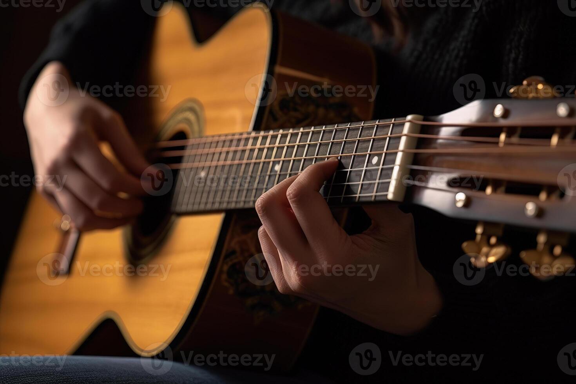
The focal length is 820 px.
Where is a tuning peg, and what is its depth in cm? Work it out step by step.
Location: (485, 246)
Opposite edges: (474, 265), (499, 225)
Size in the image = √((499 - 474)² + (265 - 225)²) = 47 px
Real size ≈ 2.1 cm
Depth = focal length · real size / size in the image = 820 · 2.1 / 47 = 36.6 cm
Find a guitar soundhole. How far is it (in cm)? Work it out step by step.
Location: (160, 198)
Opposite edges: (136, 263), (191, 99)
Size in the image = √((191 - 136)² + (263 - 99)²) = 173 px
Real size ≈ 13.3 cm
Depth = focal length · real size / size in the image = 820 · 13.3 / 173 = 63.0 cm
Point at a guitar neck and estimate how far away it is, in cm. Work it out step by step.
Location: (284, 159)
Opposite edges: (177, 178), (398, 149)
Size in the image = √((398 - 177)² + (178 - 149)²) = 223 px
Real size ≈ 13.3 cm
Depth = focal length · real size / size in the image = 820 · 13.3 / 223 = 48.9 cm
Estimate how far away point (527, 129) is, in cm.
37.7
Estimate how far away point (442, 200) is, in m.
0.390
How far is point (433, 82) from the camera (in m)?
0.540
